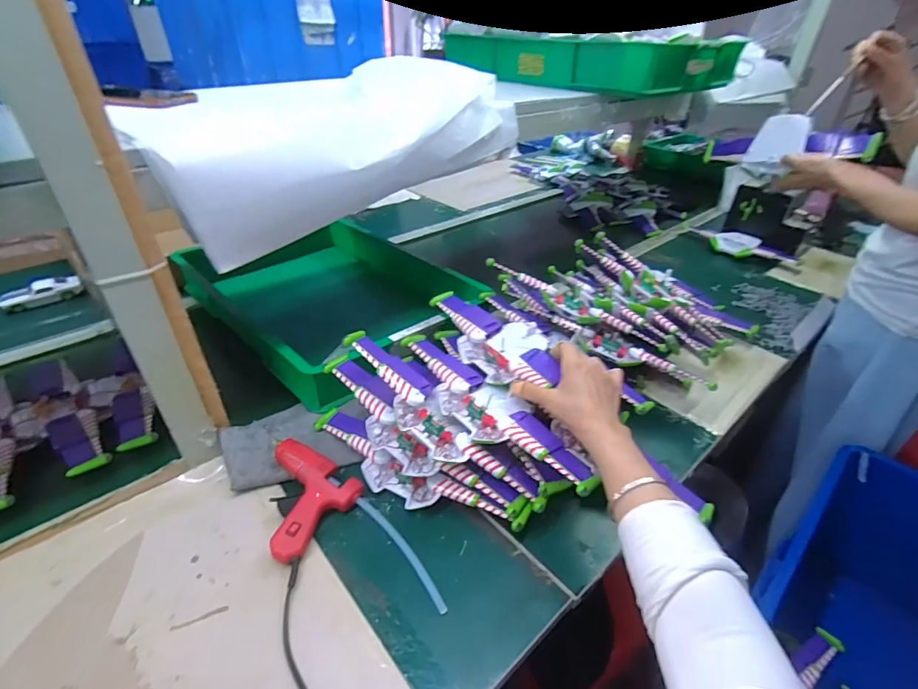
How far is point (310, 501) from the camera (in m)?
0.500
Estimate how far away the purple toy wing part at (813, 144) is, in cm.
84.9
